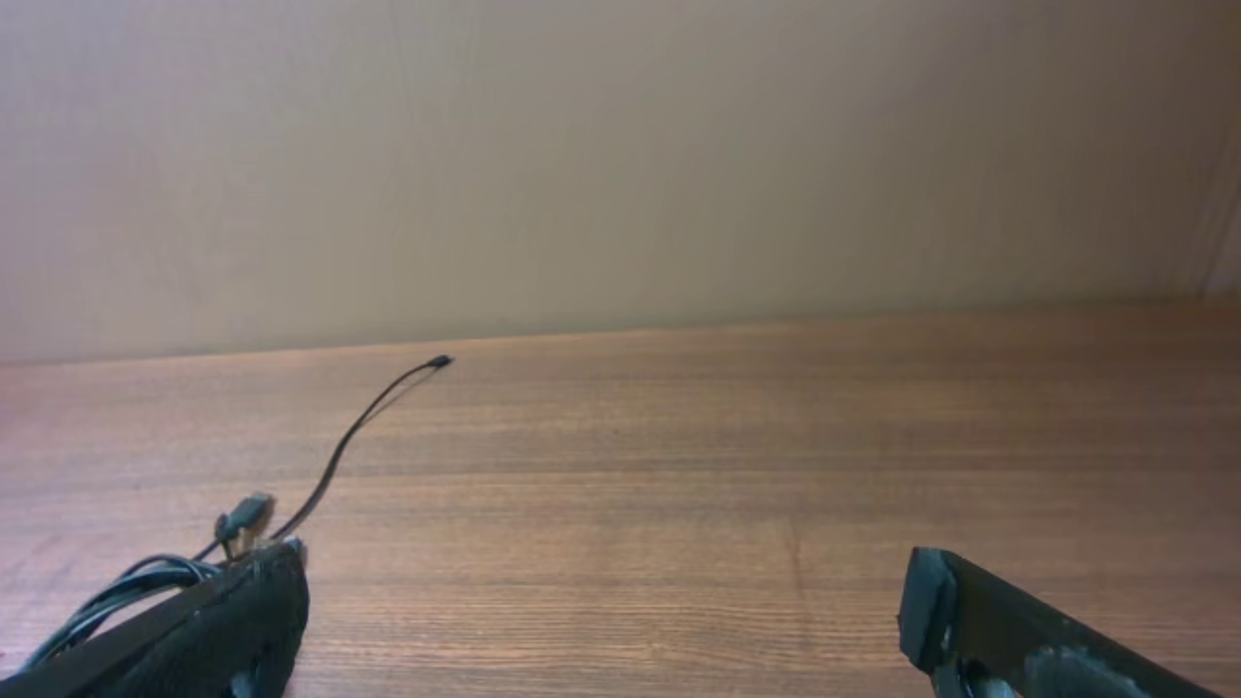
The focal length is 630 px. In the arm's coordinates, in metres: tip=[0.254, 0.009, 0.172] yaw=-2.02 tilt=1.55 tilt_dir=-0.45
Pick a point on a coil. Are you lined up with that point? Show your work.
Coil: at (134, 580)
Spot straight below the gripper: below the image
Gap right in the image ≈ -0.267 m
Gap up in the image ≈ 0.170 m
Image right, in the arm's axes = (cos(yaw), sin(yaw)) = (cos(-2.02), sin(-2.02)) = (-0.434, -0.901)
Image up, in the arm's axes = (-sin(yaw), cos(yaw)) = (0.901, -0.434)
Move = gap right · image right + gap up · image up = -0.267 · (-0.434, -0.901) + 0.170 · (0.901, -0.434) = (0.269, 0.167) m
Target = tip + move = (0.254, 0.009) + (0.269, 0.167) = (0.523, 0.176) m
Distance to move = √(0.269² + 0.167²) = 0.317 m
Lined up (within 0.02 m)? 0.317 ≥ 0.02, so no
